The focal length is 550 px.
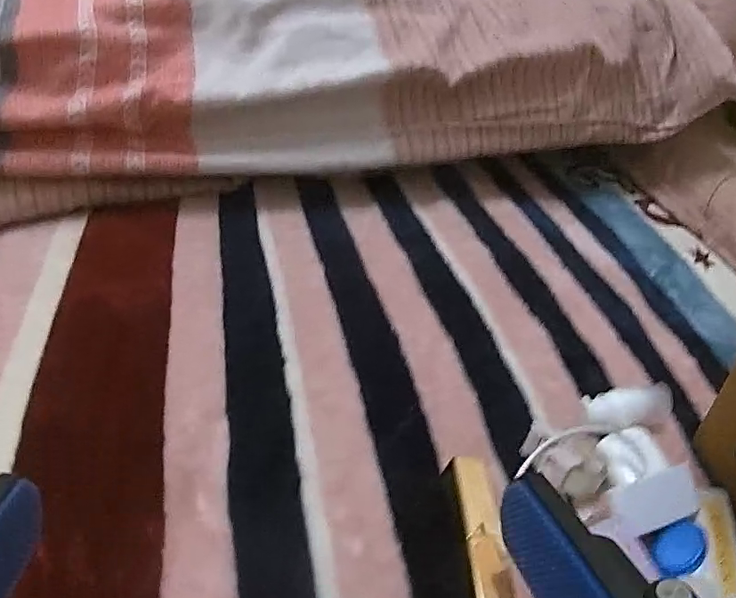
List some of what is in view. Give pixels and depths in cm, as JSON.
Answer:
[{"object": "gold bar", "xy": [484, 558], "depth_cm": 20.8}, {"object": "folded striped duvet", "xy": [230, 46], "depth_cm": 41.0}, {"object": "small white bottle", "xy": [626, 404], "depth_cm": 29.1}, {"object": "blue lid", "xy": [675, 553], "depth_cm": 21.5}]

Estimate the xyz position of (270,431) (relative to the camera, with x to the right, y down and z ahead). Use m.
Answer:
(-0.047, 0.065, 0.261)

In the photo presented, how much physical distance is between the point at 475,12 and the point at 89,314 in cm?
43.2

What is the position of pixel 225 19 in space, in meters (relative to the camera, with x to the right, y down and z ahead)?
(-0.111, -0.239, 0.408)

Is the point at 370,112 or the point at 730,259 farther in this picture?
the point at 730,259

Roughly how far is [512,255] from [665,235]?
215 millimetres

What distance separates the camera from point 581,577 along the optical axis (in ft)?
0.247

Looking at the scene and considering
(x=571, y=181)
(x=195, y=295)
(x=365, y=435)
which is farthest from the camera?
(x=571, y=181)

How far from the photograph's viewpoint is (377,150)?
45.6 cm

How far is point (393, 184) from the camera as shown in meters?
0.516

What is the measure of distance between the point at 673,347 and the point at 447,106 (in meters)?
0.274

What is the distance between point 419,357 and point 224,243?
0.169 meters

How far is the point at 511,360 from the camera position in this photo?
0.332 metres

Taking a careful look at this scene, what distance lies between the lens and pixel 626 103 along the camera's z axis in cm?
51.3

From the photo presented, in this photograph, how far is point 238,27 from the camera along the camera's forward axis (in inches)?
16.15

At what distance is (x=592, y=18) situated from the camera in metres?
0.480

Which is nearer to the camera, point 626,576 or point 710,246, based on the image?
point 626,576

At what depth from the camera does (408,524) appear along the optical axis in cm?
23.2
